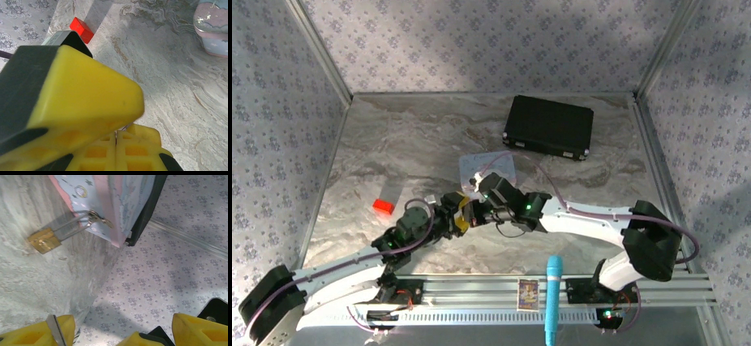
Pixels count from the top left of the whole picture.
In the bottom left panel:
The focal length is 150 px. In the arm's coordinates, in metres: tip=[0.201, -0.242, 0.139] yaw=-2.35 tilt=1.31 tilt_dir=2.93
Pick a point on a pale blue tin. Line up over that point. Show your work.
Pale blue tin: at (126, 198)
Where the gripper would land: (122, 321)
Gap right in the picture: about 0.106 m
Gap up in the picture: about -0.047 m, after correcting for the viewing angle (in raw pixels, the point is above the landing spot)
Picture right, in the arm's axes = (cos(yaw), sin(yaw)) = (cos(-2.35), sin(-2.35)) = (-0.703, -0.711)
Picture up, in the arm's axes = (-sin(yaw), cos(yaw)) = (0.711, -0.703)
Move = gap right * picture right + gap up * picture up = 0.106 * (-0.703, -0.711) + (-0.047) * (0.711, -0.703) = (-0.108, -0.042) m
Target = tip + move = (0.201, -0.242) + (-0.108, -0.042) = (0.093, -0.284) m
Distance to move = sqrt((-0.108)^2 + (-0.042)^2) = 0.116 m
Lined up before moving (within 0.02 m)? 0.116 >= 0.02, so no
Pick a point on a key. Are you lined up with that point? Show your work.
Key: at (57, 336)
Where the gripper would land: (122, 321)
Gap right in the picture: about -0.016 m
Gap up in the picture: about 0.023 m, after correcting for the viewing angle (in raw pixels, the point is below the landing spot)
Picture right, in the arm's axes = (cos(yaw), sin(yaw)) = (cos(-2.35), sin(-2.35)) = (-0.703, -0.711)
Picture up, in the arm's axes = (-sin(yaw), cos(yaw)) = (0.711, -0.703)
Move = gap right * picture right + gap up * picture up = -0.016 * (-0.703, -0.711) + 0.023 * (0.711, -0.703) = (0.028, -0.005) m
Target = tip + move = (0.201, -0.242) + (0.028, -0.005) = (0.229, -0.247) m
Distance to move = sqrt(0.028^2 + (-0.005)^2) = 0.028 m
Lined up (within 0.02 m)? 0.028 >= 0.02, so no
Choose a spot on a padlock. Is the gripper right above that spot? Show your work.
Padlock: at (45, 240)
Where the gripper would land: (122, 321)
Gap right in the picture: about 0.028 m, after correcting for the viewing angle (in raw pixels, the point is left of the landing spot)
Gap up in the picture: about -0.053 m, after correcting for the viewing angle (in raw pixels, the point is above the landing spot)
Picture right, in the arm's axes = (cos(yaw), sin(yaw)) = (cos(-2.35), sin(-2.35)) = (-0.703, -0.711)
Picture up, in the arm's axes = (-sin(yaw), cos(yaw)) = (0.711, -0.703)
Move = gap right * picture right + gap up * picture up = 0.028 * (-0.703, -0.711) + (-0.053) * (0.711, -0.703) = (-0.057, 0.017) m
Target = tip + move = (0.201, -0.242) + (-0.057, 0.017) = (0.144, -0.225) m
Distance to move = sqrt((-0.057)^2 + 0.017^2) = 0.059 m
Lined up (within 0.02 m)? 0.059 >= 0.02, so no
